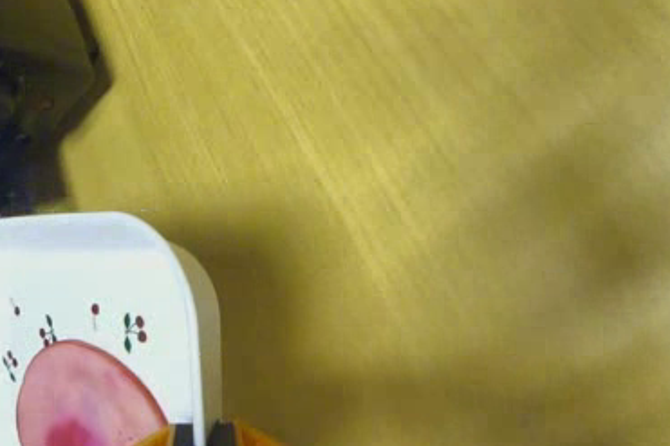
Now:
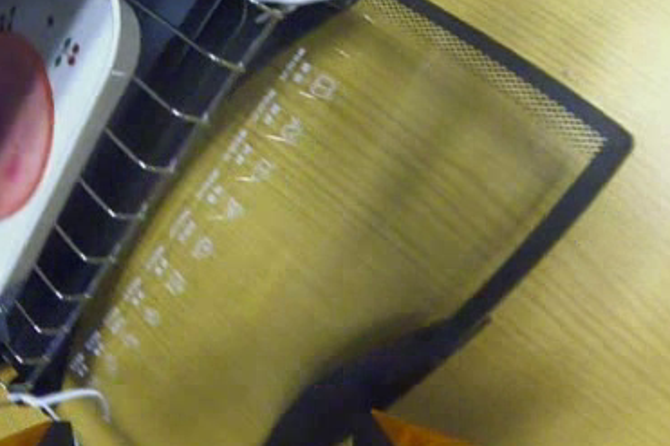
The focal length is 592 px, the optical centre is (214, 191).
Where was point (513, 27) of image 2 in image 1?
hidden
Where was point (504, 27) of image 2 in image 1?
hidden
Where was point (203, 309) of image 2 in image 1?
out of view
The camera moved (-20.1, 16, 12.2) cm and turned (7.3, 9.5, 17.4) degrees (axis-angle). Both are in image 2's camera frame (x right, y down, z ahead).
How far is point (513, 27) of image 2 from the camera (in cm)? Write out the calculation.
In image 1: hidden, so can't triangulate
Estimated depth ≈ 19.4 cm
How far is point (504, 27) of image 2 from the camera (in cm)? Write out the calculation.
In image 1: hidden, so can't triangulate
Estimated depth ≈ 19.6 cm
